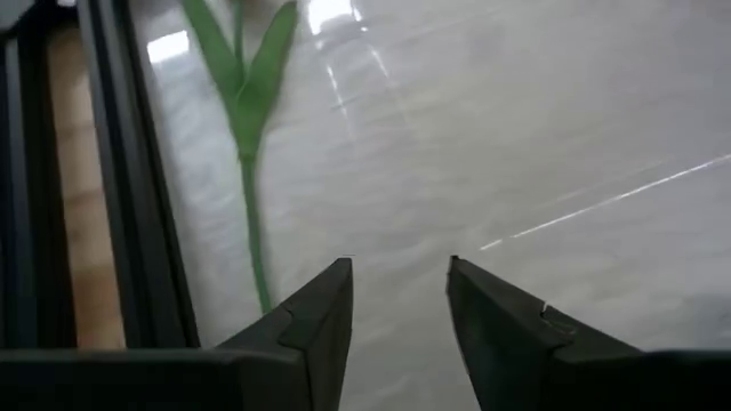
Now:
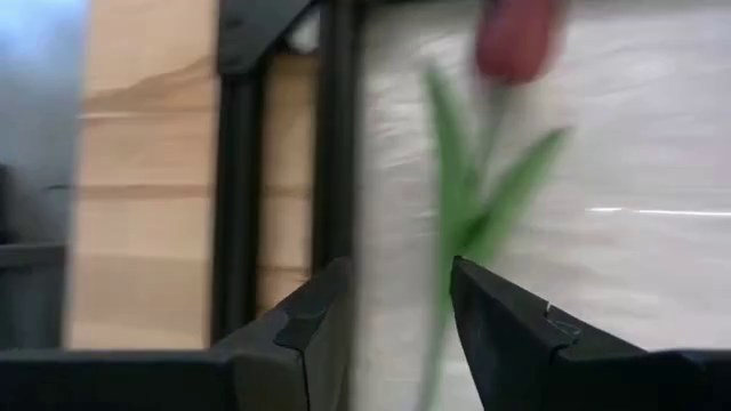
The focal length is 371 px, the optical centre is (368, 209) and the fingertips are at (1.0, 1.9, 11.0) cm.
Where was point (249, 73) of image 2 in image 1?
[13, 29]
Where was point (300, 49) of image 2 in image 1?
[67, 3]
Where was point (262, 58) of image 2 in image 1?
[27, 17]
